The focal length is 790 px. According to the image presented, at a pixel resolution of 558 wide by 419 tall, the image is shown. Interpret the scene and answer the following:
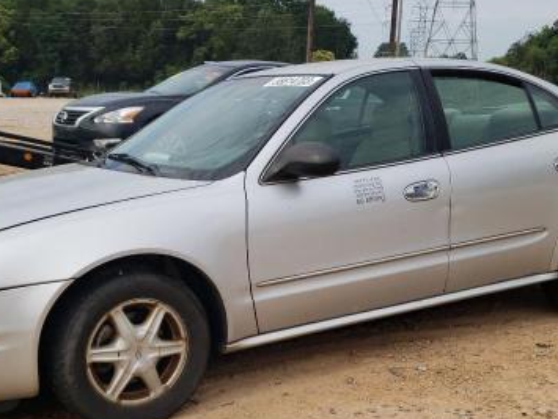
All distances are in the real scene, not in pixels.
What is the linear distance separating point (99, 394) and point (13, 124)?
22008 mm

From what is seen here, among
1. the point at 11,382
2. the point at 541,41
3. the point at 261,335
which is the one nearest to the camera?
the point at 11,382

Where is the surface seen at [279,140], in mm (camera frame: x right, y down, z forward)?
(-2, -319, 3697)

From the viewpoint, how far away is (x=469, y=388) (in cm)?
376

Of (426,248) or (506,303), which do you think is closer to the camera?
(426,248)

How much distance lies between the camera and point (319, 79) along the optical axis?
4.07 meters

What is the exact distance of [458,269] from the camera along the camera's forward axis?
4142mm

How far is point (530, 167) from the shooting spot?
4389mm

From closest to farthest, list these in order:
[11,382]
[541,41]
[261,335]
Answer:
1. [11,382]
2. [261,335]
3. [541,41]

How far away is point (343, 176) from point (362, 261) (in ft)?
1.36

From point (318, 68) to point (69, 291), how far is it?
1962 millimetres

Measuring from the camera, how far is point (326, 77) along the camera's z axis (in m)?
4.08

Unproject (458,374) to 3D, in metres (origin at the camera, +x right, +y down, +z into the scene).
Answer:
(0.89, 0.82, 3.94)

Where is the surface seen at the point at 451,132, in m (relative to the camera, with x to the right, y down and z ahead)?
(0.90, -0.40, 4.22)

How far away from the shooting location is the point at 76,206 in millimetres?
3312

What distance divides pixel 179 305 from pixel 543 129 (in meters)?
2.47

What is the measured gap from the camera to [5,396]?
303 cm

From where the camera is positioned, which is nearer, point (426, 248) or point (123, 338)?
point (123, 338)

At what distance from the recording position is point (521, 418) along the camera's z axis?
3435 mm

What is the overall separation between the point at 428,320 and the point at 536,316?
0.67 meters

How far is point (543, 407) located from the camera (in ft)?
11.6

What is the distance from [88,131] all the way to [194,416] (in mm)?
6710
